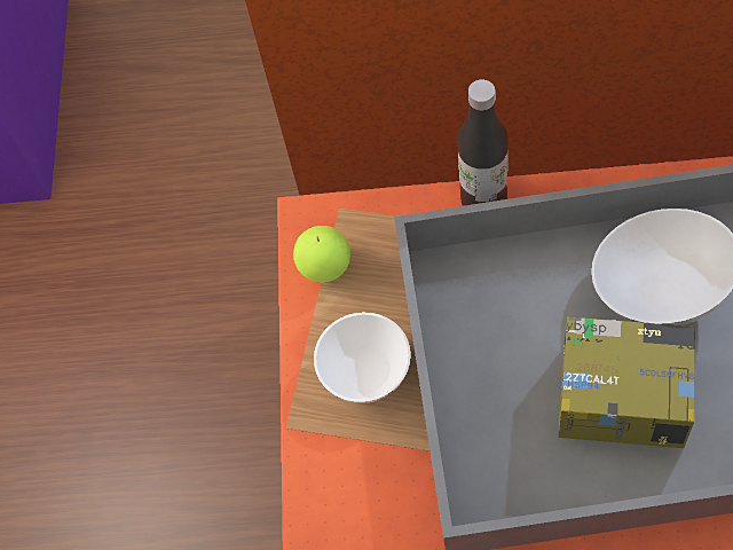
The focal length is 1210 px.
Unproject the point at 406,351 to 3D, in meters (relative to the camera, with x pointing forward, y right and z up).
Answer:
(1.427, 0.047, -0.090)

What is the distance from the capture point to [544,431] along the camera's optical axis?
1396 millimetres

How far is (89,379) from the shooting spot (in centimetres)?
222.0

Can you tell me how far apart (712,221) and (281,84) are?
61.8 cm

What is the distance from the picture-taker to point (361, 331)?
57.54 inches

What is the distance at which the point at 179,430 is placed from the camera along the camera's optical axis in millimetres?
2157

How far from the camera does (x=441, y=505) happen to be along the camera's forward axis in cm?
129.3

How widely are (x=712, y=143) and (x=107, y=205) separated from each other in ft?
3.871

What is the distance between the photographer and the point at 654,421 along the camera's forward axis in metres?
1.307

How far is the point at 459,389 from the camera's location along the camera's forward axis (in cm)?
143.0

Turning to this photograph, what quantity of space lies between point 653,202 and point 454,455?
0.403 m

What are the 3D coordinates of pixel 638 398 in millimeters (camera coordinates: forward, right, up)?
(1314, 297, -135)

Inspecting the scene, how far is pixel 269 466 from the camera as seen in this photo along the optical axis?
2.108 metres

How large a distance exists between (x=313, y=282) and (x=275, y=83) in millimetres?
318

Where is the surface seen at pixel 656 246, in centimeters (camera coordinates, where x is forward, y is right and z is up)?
(146.7, 35.4, 3.4)

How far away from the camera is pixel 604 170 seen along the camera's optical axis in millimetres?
1557
